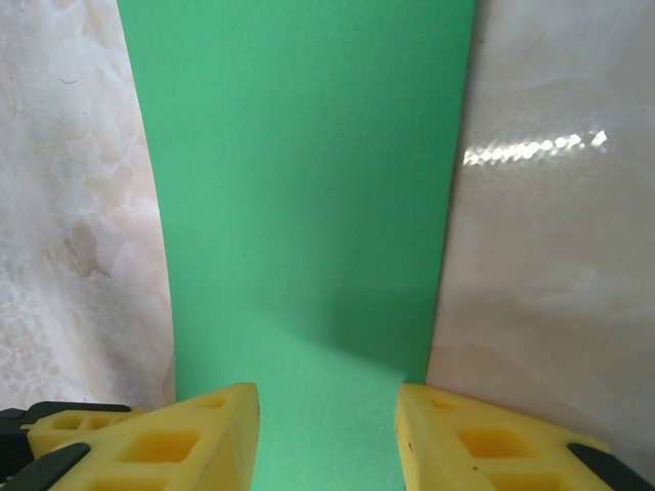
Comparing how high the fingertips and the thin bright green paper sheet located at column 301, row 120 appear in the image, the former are lower.
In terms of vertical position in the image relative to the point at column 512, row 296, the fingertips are further down.
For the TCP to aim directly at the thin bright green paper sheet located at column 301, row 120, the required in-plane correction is 0.01 m to the left and 0.06 m up.
